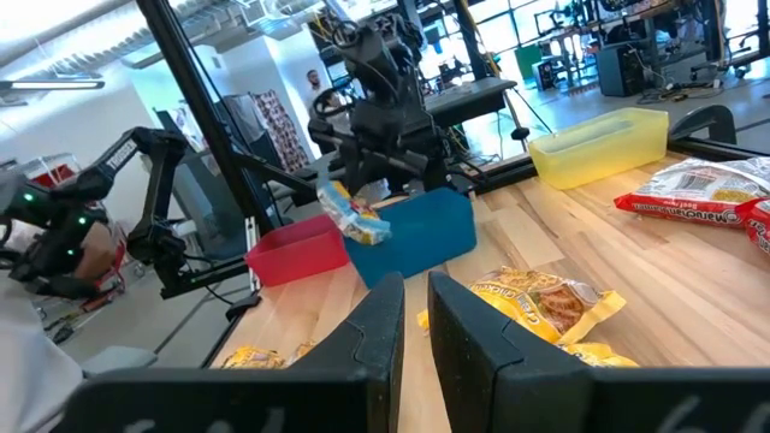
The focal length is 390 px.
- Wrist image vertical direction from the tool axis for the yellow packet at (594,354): Down
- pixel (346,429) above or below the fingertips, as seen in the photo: Below
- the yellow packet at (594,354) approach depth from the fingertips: 123 millimetres
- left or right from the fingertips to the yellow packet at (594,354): Right
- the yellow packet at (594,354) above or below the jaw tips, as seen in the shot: Below
